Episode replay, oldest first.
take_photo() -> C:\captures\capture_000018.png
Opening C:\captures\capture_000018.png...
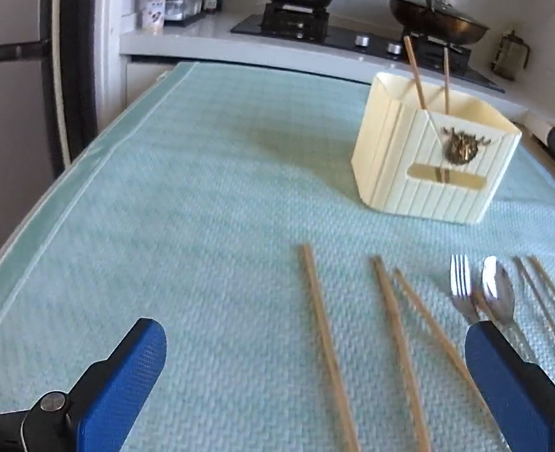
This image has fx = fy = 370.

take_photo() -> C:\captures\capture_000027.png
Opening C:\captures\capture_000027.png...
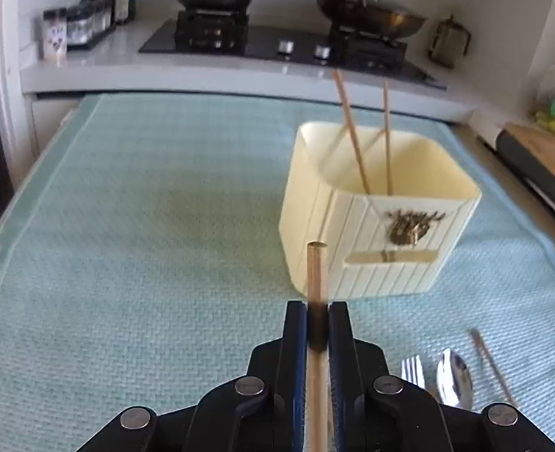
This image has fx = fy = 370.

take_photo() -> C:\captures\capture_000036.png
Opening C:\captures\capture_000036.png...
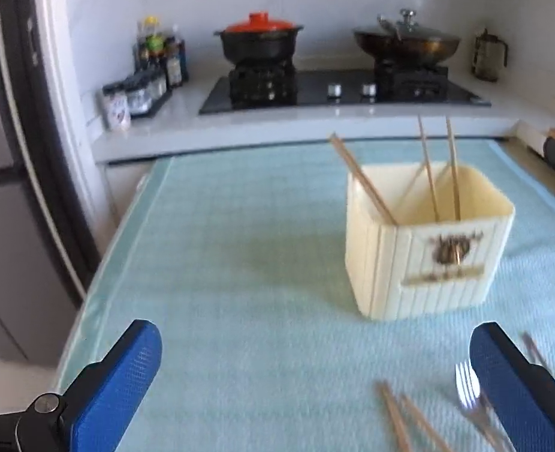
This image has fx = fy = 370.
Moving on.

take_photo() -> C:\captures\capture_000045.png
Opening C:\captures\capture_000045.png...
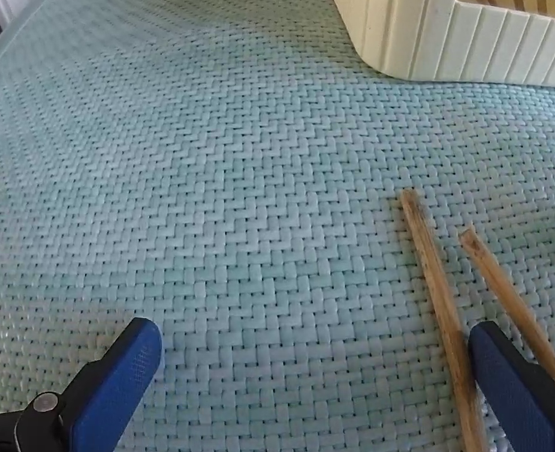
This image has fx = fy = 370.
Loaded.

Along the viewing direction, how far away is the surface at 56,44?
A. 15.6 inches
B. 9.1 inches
B
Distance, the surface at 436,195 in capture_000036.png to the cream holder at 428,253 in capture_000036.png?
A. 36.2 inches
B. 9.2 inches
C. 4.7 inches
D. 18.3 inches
C
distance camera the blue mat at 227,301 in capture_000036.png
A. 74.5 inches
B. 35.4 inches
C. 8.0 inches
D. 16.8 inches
D
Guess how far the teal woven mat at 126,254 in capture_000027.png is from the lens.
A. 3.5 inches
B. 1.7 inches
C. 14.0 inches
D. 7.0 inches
C
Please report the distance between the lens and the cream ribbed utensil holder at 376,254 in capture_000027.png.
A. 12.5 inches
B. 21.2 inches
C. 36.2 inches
A
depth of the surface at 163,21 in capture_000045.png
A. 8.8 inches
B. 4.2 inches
A
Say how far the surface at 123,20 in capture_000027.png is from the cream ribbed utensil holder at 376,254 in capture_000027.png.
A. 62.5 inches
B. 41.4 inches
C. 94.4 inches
B
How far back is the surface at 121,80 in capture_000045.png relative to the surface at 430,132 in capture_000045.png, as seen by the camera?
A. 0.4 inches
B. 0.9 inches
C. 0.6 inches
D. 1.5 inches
D
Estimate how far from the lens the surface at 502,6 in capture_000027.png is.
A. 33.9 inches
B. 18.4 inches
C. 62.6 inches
A
